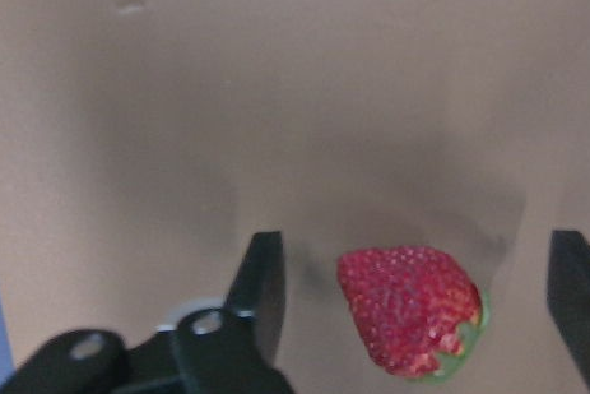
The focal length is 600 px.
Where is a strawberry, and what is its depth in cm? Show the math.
Location: (418, 309)
Edges: (352, 313), (487, 313)
Size in the image = 487 - 352 = 135 px
Physical size: about 3.2 cm
Depth = focal length * physical size / size in the image = 600 * 3.2 / 135 = 14.2 cm
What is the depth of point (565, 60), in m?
0.136
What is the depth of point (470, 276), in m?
0.161
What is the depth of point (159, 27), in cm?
13.6
